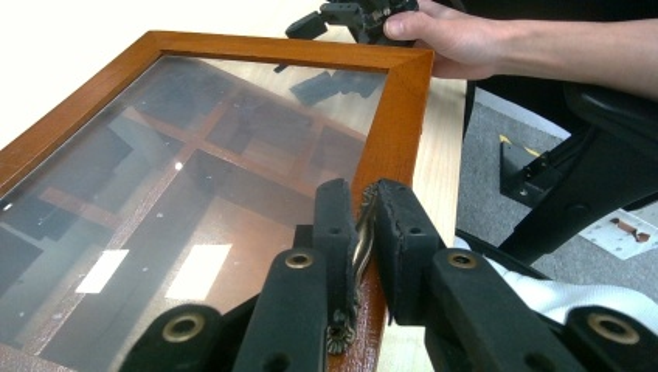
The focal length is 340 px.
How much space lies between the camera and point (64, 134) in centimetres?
19.6

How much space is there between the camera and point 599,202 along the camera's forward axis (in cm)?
40.8

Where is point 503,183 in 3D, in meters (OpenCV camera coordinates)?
(0.736, -0.011, 1.417)

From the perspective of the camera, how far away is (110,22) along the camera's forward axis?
1.015 ft

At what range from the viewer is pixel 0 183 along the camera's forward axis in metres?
0.174

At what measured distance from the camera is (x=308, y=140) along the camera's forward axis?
0.614ft

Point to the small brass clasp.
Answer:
[360,233]

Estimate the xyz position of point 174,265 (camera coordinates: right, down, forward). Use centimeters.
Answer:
(-6.3, 3.3, 13.8)

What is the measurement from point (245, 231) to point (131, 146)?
0.098 m

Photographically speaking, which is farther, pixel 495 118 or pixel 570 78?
pixel 495 118

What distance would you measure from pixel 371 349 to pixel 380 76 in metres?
0.171

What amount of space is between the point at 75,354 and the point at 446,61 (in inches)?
13.88

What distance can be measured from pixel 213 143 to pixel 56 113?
0.339 ft

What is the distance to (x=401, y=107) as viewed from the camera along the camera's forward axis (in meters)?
0.182

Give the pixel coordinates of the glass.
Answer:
(194,192)

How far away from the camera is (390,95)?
0.627ft

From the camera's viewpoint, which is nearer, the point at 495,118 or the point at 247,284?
the point at 247,284

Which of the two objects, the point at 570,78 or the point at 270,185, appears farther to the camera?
the point at 570,78

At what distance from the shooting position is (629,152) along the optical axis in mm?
354
